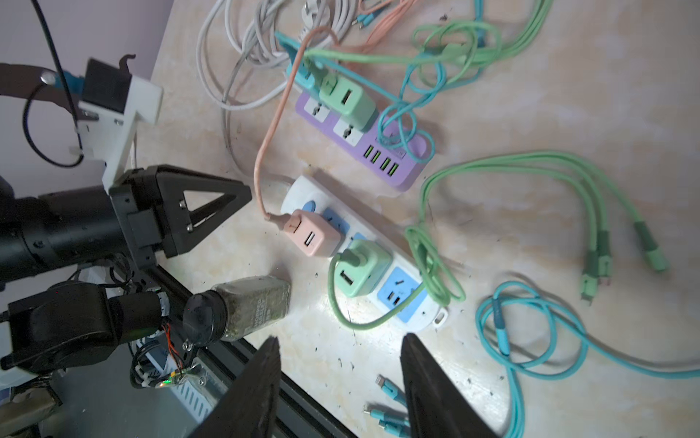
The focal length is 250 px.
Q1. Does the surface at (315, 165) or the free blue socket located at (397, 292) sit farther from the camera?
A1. the surface at (315, 165)

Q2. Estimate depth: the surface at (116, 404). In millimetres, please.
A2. 424 millimetres

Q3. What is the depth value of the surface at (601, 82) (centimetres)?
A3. 19.7 centimetres

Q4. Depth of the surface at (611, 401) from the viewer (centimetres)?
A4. 17.7 centimetres

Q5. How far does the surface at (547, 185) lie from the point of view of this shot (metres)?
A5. 0.205 metres

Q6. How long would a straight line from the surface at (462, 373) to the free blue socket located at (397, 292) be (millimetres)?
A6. 88 millimetres

